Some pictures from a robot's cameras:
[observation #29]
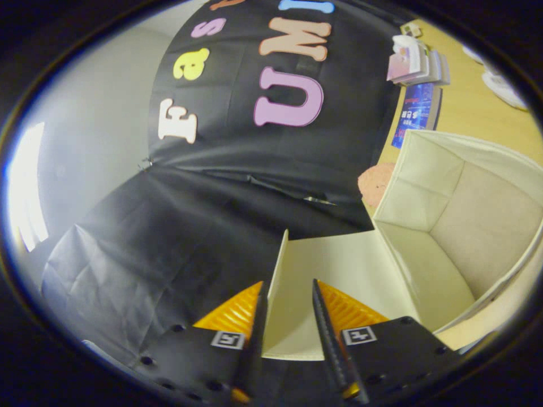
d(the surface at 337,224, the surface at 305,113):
58 cm
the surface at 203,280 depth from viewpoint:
50 cm
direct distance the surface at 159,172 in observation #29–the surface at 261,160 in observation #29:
62 cm
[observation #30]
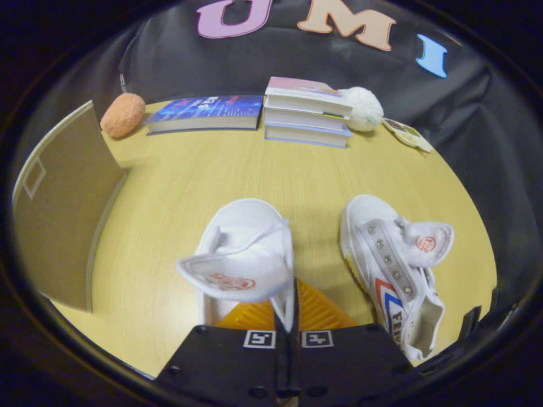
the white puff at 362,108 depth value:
33 cm
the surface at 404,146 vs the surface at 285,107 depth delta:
12 cm
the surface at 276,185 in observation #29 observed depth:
91 cm
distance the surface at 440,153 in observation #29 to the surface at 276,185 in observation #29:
75 cm
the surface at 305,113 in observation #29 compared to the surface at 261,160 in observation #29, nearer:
the surface at 305,113 in observation #29
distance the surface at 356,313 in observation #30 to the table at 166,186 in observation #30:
31 cm
